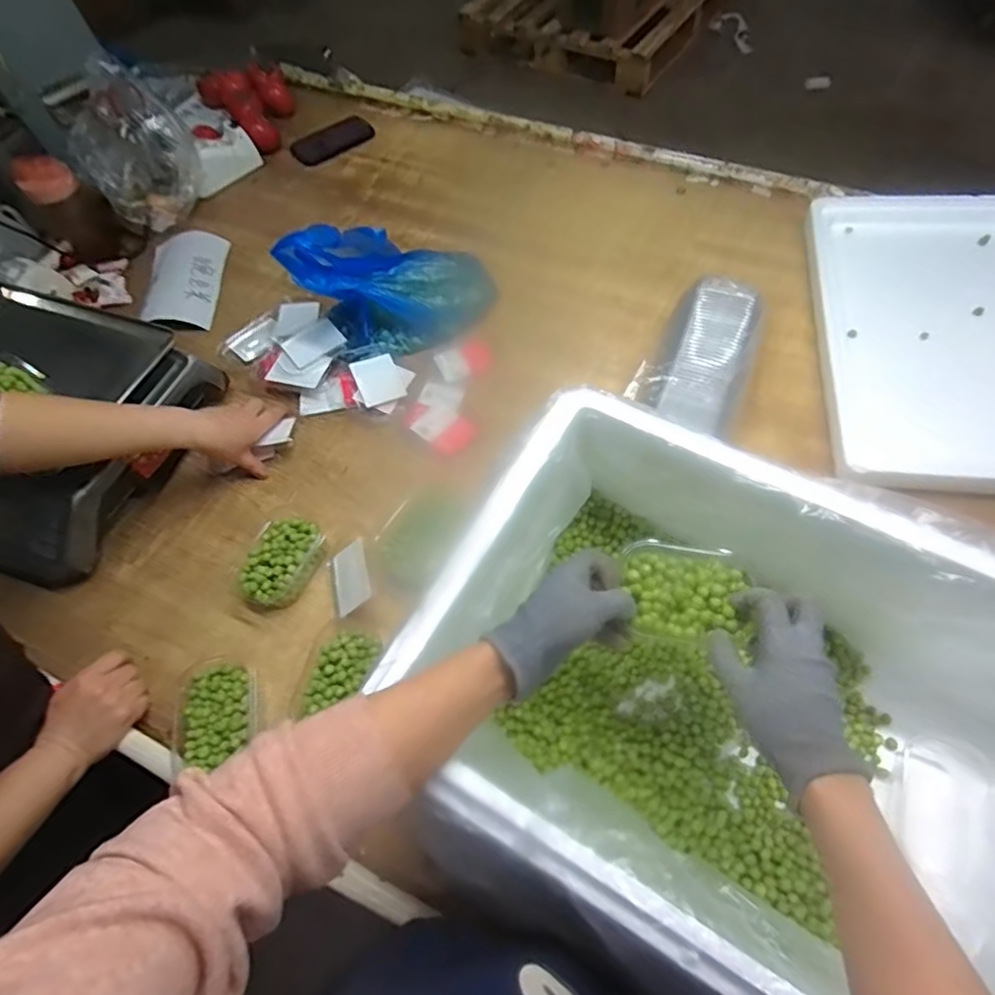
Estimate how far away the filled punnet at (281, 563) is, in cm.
71.0
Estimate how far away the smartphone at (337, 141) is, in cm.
117.8
